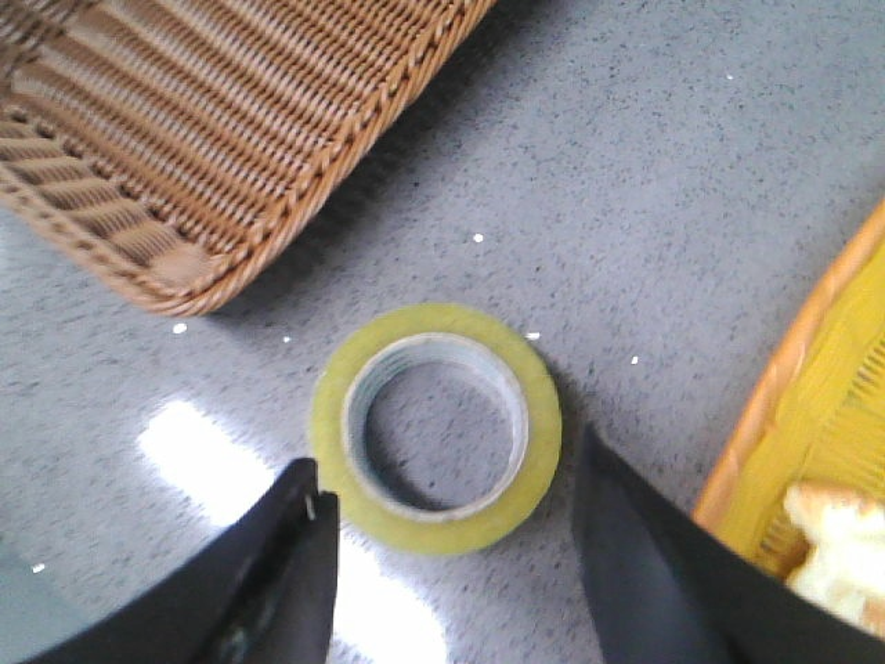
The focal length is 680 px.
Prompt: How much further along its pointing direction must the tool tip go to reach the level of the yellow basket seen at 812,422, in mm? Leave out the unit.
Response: 179

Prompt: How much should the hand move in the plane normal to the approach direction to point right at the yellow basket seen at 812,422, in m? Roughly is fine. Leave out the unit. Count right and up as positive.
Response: +0.17, -0.08

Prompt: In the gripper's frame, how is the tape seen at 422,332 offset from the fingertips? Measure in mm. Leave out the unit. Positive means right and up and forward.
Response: -12, -44, +187

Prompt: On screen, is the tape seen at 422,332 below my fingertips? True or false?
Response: False.

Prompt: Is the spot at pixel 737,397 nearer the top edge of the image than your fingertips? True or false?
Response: True.

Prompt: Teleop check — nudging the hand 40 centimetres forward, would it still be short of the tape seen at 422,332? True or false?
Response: False.

